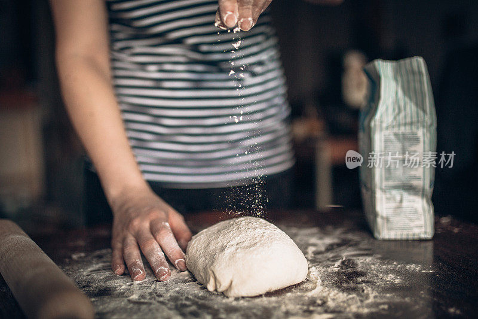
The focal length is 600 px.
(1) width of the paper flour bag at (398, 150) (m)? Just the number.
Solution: 0.107
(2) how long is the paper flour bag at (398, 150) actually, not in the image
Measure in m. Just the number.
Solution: 0.249
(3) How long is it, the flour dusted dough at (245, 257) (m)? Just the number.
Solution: 0.147
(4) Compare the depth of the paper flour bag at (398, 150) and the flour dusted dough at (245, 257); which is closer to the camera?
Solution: flour dusted dough
